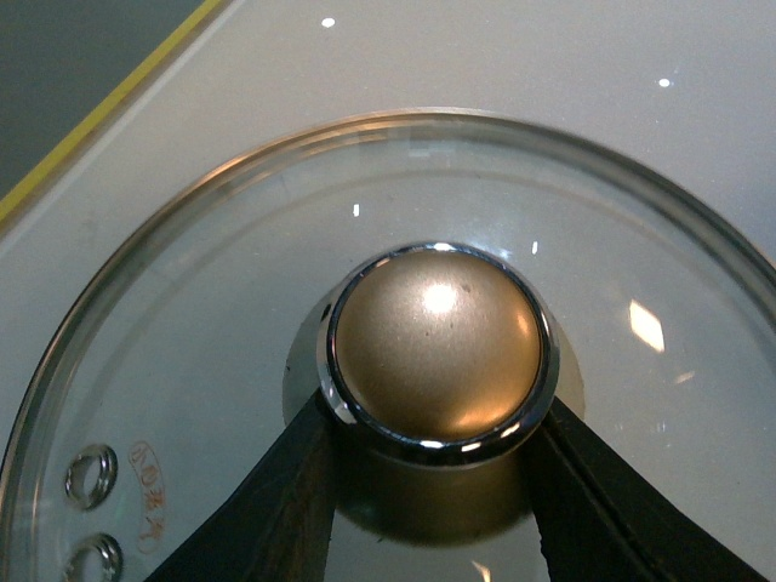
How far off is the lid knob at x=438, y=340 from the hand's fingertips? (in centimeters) 2.2 cm
